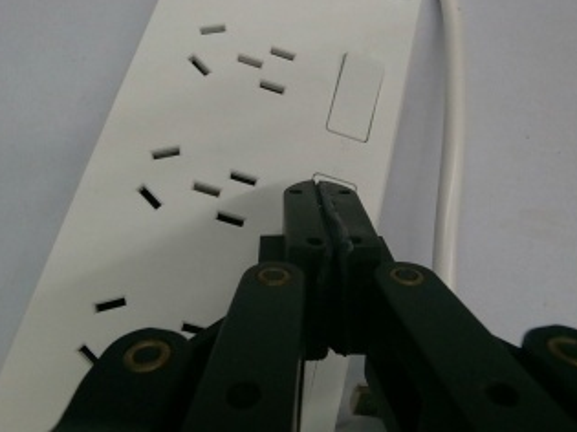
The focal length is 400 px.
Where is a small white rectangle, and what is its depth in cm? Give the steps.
Position in the image: (356, 97)
Edge pixels: (335, 91), (376, 101)
Apparent span = sqrt((376 - 335)^2 + (101 - 91)^2) = 42 px
Real span ≈ 1.4 cm
Depth = focal length * real span / apparent span = 400 * 1.4 / 42 = 13.3 cm
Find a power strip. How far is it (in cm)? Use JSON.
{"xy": [259, 103], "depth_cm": 12.2}
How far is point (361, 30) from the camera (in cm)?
13.4
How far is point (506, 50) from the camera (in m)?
0.172
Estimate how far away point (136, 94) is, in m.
0.117
